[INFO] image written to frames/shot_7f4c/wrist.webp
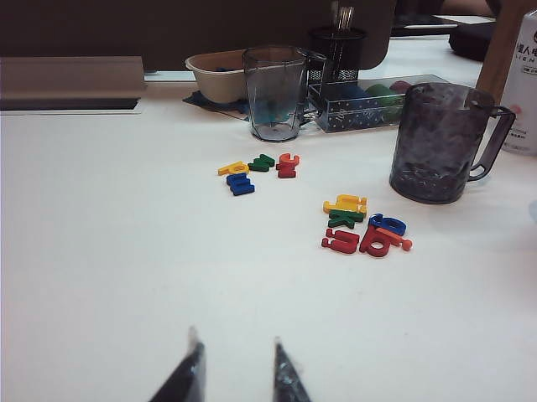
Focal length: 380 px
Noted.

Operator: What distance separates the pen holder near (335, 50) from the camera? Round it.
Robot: Approximately 58 cm.
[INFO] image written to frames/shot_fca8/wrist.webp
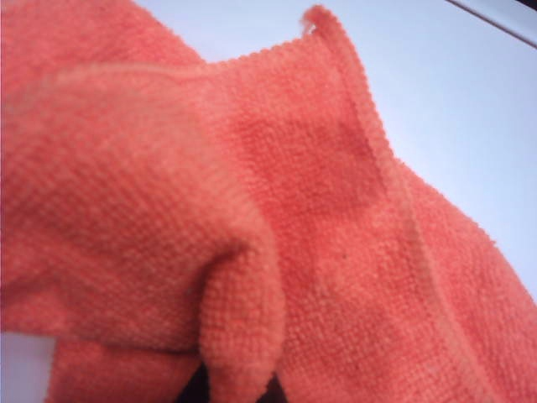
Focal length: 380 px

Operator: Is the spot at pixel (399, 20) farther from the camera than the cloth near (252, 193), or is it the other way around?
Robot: The spot at pixel (399, 20).
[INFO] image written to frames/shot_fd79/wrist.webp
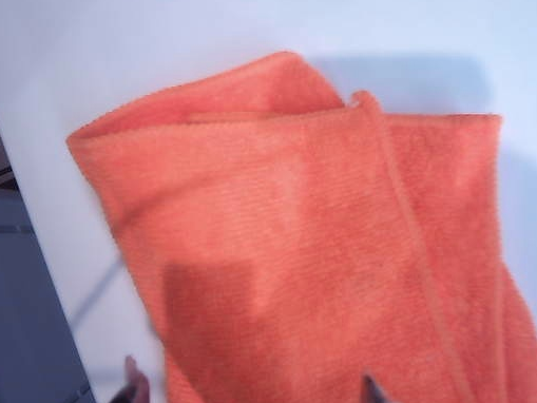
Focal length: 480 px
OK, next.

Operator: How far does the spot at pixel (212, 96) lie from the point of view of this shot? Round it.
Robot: Approximately 19 cm.
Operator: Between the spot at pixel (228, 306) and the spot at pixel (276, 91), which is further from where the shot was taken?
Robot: The spot at pixel (276, 91).
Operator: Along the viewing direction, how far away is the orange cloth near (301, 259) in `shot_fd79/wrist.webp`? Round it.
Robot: Approximately 17 cm.
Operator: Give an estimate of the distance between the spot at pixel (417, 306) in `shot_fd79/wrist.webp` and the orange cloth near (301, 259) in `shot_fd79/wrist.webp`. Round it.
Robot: Approximately 5 cm.
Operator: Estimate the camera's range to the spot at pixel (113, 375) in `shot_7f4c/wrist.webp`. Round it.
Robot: Approximately 23 cm.
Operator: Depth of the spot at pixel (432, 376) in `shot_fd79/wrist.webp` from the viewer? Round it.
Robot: Approximately 18 cm.
